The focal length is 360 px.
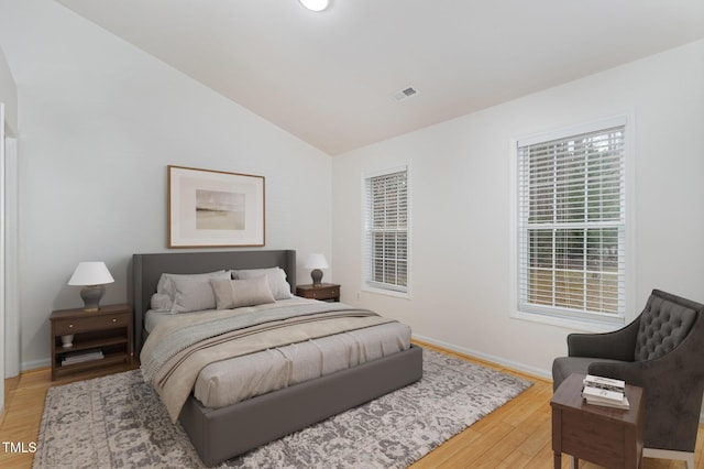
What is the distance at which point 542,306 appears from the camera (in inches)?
132

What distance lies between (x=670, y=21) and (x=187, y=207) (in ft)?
15.1

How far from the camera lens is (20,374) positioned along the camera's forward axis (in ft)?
10.8

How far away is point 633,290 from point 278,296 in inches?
131

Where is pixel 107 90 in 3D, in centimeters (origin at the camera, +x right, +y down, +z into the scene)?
(-260, -152, 380)

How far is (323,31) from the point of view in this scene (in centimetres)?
307

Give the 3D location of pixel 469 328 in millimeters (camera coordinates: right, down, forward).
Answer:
(1253, 1006, 3836)

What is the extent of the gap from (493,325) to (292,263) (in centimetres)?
264

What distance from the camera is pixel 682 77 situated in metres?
2.52

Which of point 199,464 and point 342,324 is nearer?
point 199,464

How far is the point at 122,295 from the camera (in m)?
3.91

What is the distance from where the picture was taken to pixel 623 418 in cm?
154

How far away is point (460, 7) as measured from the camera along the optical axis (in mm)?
2566

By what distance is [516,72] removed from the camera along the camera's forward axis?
3.08 meters

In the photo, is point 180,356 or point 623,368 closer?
point 623,368

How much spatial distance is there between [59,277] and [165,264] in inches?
36.8

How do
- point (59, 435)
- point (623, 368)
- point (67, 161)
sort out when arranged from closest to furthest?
point (623, 368)
point (59, 435)
point (67, 161)

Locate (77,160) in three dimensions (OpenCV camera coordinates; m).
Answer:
(-2.79, -0.75, 3.64)

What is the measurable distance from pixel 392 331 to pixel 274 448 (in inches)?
49.9

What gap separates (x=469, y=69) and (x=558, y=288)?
212 cm

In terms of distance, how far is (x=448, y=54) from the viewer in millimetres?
3041

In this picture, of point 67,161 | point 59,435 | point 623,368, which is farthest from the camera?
point 67,161

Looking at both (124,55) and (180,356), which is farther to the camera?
(124,55)
